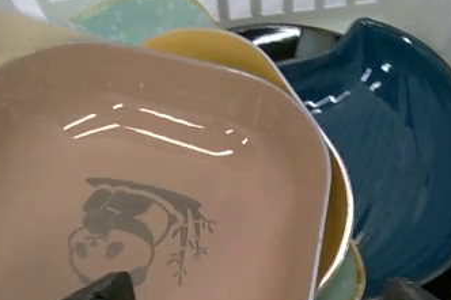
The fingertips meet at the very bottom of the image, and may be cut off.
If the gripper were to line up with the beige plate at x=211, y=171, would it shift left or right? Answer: Left.
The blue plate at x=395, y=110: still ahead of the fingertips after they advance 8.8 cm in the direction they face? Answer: Yep.
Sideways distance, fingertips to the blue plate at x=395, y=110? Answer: 7 cm right.
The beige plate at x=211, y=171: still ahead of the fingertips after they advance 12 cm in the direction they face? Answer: Nope.
